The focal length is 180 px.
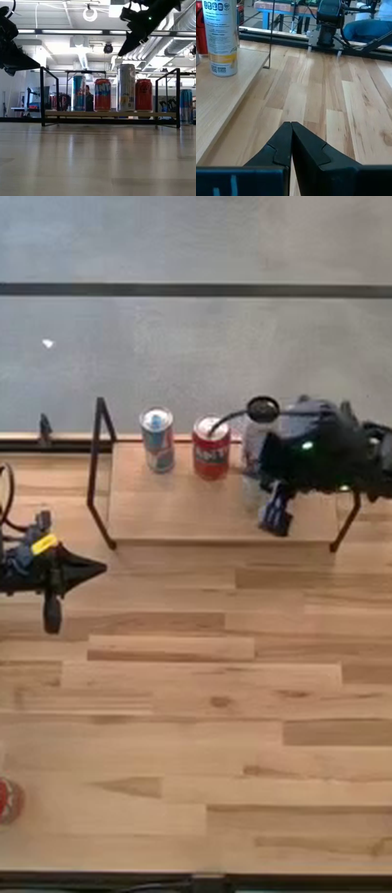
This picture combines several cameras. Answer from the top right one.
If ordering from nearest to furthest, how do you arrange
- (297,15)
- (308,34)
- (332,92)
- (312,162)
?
1. (312,162)
2. (332,92)
3. (308,34)
4. (297,15)

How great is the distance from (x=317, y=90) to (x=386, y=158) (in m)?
0.208

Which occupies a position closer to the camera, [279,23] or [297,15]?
[297,15]

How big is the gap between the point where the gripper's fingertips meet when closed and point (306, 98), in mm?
299

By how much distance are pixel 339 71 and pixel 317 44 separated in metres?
0.172

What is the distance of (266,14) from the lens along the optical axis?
168.9 cm

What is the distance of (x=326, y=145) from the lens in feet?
0.246

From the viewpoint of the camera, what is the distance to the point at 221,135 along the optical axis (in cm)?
28.2

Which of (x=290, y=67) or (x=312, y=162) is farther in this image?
(x=290, y=67)

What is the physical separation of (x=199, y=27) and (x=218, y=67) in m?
0.112

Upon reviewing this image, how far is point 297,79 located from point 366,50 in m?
0.332

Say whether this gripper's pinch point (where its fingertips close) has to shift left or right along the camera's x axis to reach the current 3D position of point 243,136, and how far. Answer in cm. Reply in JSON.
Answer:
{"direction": "left", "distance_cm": 8.3}

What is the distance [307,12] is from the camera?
65.88 inches

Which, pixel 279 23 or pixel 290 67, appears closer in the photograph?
pixel 290 67

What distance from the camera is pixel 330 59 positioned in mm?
617

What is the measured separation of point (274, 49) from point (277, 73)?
18.4 cm

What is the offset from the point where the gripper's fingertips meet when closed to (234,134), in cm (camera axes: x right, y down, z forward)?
(-9.8, 4.1, 17.9)

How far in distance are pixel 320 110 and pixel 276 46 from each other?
0.384 metres

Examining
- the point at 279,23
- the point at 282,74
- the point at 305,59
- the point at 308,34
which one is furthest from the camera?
the point at 279,23

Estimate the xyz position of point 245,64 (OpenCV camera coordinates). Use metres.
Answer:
(-0.115, -0.079, 0.409)

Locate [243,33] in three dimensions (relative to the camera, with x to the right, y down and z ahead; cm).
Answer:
(-20.5, -25.6, 69.0)

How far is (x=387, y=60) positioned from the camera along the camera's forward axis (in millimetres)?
668

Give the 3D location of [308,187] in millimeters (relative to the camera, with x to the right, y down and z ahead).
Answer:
(6, 36, 71)

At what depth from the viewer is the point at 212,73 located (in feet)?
1.129

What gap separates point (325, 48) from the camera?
2.131ft

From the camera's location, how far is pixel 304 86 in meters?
0.447

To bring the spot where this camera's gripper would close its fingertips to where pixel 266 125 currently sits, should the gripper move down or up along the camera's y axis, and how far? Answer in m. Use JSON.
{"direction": "down", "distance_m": 0.031}
